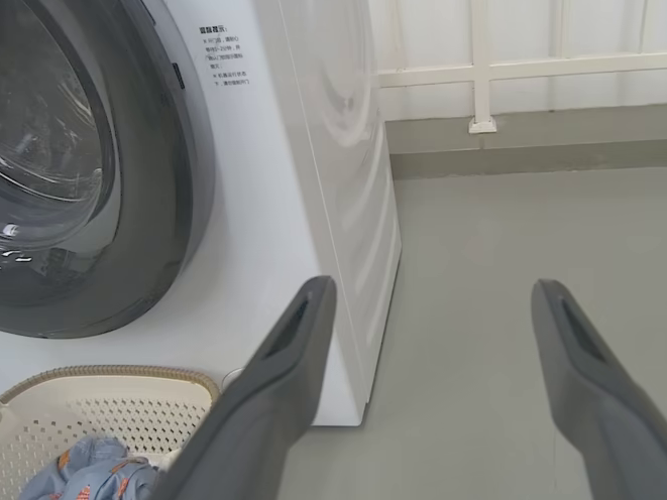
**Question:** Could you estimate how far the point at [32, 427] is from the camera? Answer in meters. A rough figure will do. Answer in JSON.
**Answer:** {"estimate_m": 0.63}

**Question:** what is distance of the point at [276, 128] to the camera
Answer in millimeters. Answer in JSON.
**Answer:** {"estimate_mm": 403}

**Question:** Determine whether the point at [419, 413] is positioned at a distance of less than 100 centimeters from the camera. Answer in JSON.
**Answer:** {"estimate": true}

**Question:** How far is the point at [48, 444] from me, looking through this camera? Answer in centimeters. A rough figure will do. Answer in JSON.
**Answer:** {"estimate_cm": 65}

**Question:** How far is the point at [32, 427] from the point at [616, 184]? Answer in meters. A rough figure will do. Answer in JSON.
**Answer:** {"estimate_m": 1.04}

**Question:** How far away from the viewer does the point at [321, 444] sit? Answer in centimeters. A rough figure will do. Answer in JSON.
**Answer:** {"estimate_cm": 61}

